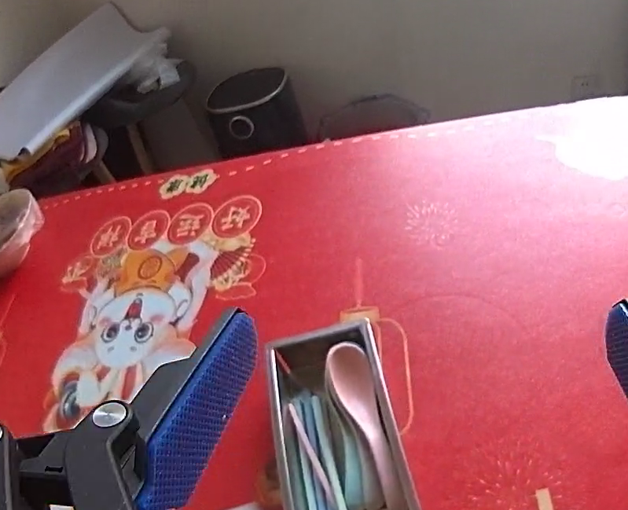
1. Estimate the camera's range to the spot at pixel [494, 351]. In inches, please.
16.0 inches
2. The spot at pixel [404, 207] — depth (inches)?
22.3 inches
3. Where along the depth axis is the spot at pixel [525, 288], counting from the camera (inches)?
17.3 inches
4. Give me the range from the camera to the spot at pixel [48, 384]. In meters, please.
0.525 meters
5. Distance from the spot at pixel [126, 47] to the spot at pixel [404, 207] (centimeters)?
105.7 centimeters
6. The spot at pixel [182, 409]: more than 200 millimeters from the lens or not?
No
